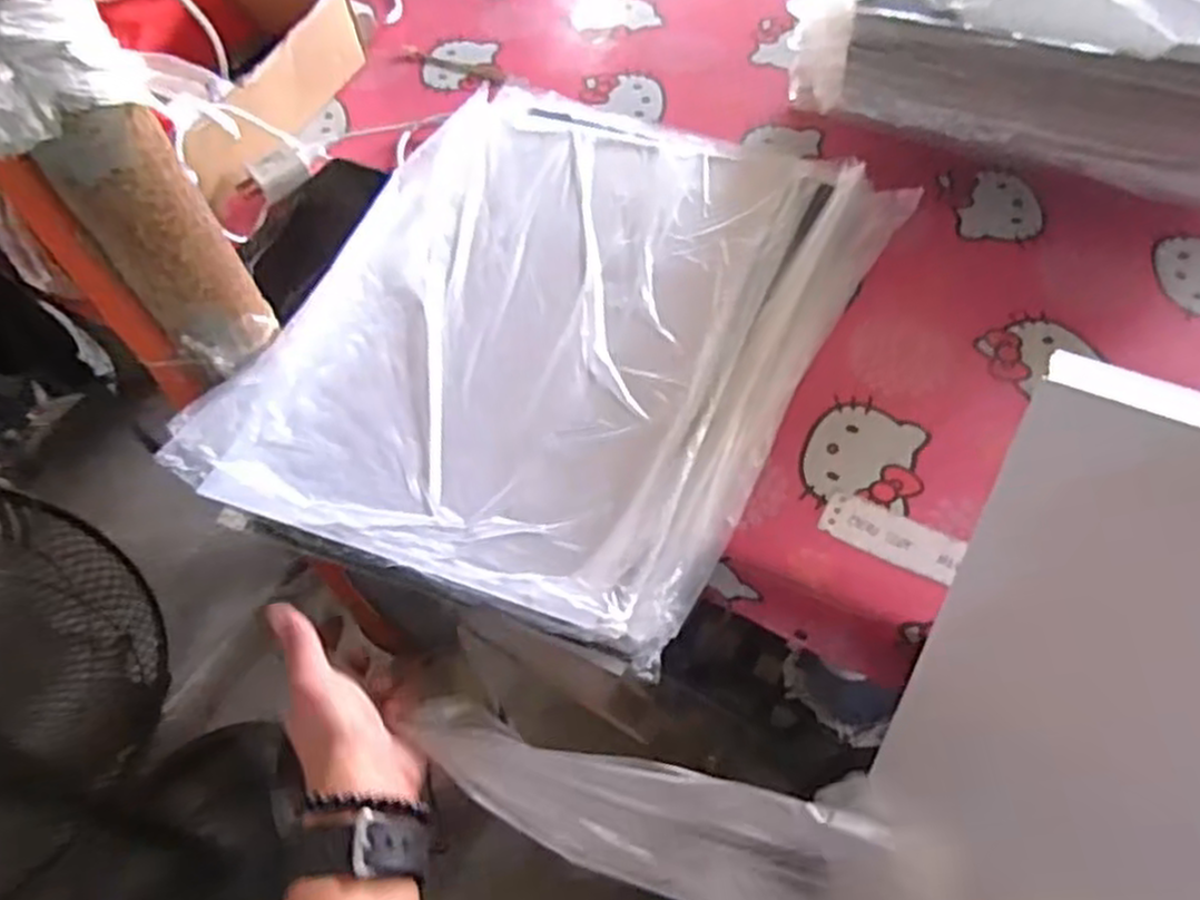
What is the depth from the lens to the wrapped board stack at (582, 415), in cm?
55.2
